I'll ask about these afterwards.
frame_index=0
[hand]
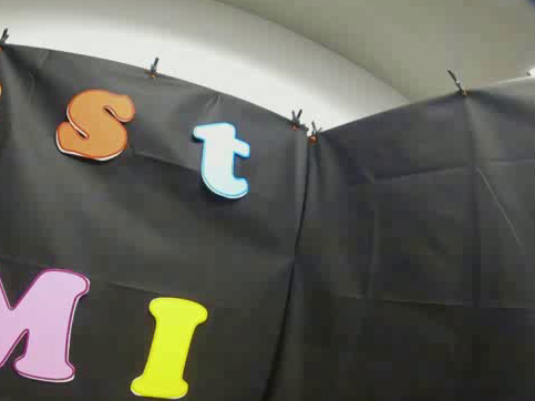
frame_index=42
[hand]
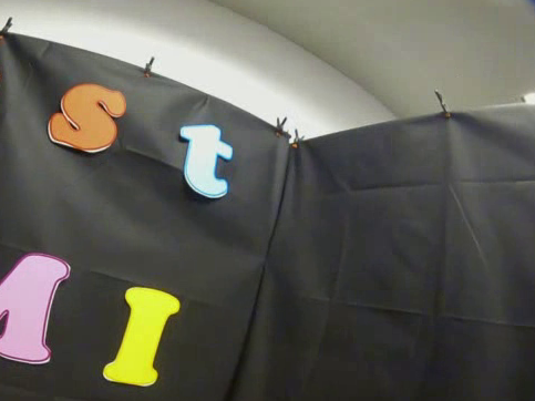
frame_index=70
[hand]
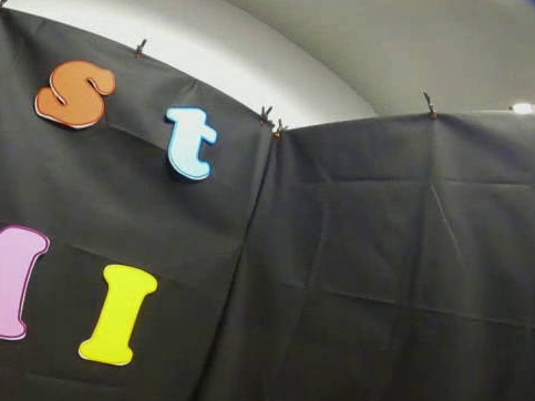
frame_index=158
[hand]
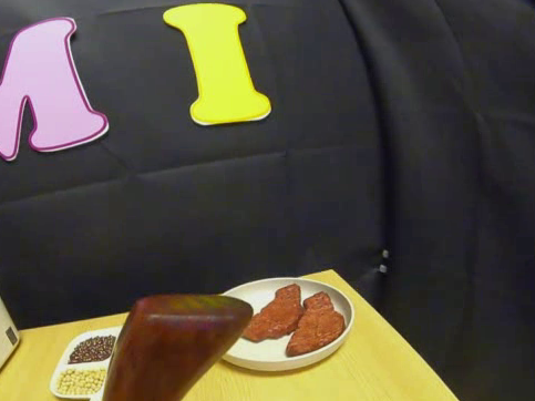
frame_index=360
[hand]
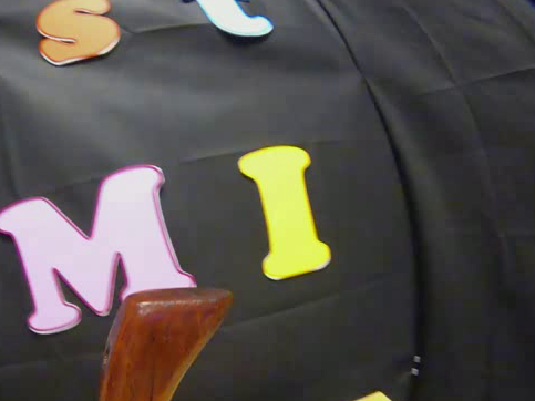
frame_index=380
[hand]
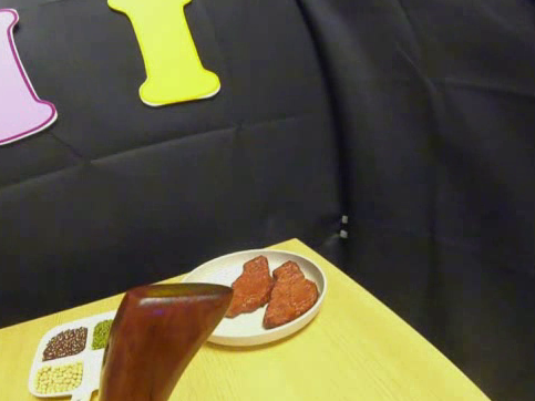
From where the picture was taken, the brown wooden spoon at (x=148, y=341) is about 7.8 cm away.
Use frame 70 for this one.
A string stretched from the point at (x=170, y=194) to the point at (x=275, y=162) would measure 50.5 cm.
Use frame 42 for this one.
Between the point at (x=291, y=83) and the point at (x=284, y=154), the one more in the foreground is the point at (x=284, y=154).
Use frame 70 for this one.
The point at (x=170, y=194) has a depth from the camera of 102.3 cm.
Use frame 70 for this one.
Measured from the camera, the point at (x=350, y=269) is 96.6 cm away.
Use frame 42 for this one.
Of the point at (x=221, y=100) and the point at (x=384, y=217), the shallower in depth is the point at (x=384, y=217).
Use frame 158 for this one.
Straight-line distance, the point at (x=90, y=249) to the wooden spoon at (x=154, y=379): 59.8 cm.
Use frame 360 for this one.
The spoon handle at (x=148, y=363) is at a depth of 8.4 cm.
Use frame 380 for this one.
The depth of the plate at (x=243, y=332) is 37.5 cm.
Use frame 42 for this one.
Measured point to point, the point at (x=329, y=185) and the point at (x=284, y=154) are 28.1 cm apart.
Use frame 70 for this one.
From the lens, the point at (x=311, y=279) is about 101.1 cm away.
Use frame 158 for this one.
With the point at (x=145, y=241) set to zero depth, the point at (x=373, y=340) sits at -23.1 cm.
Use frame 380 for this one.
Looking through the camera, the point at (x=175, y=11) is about 58.2 cm away.
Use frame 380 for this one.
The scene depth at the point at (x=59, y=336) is 39.1 cm.
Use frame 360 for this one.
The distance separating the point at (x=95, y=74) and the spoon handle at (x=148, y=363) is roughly 78.4 cm.
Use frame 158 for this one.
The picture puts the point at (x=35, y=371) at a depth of 35.7 cm.
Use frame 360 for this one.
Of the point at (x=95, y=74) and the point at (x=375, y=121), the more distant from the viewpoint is the point at (x=375, y=121).
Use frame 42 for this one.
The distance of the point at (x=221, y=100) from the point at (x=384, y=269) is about 86.2 cm.
